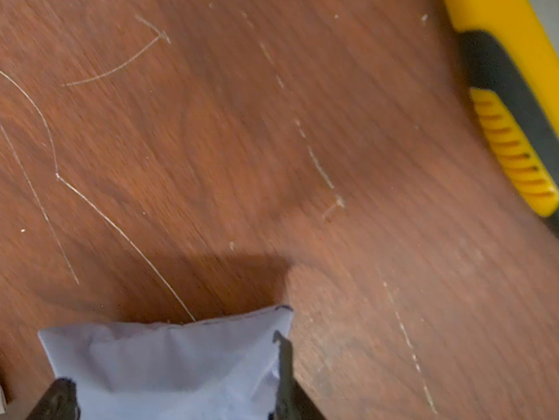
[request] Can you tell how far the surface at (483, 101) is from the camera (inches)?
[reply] 4.3 in
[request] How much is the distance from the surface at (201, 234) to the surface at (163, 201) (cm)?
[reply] 1.8 cm
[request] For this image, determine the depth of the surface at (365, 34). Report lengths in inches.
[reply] 4.6 in
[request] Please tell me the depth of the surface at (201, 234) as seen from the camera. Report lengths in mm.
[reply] 141 mm
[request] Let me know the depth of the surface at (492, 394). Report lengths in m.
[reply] 0.155 m
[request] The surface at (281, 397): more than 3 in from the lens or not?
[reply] yes
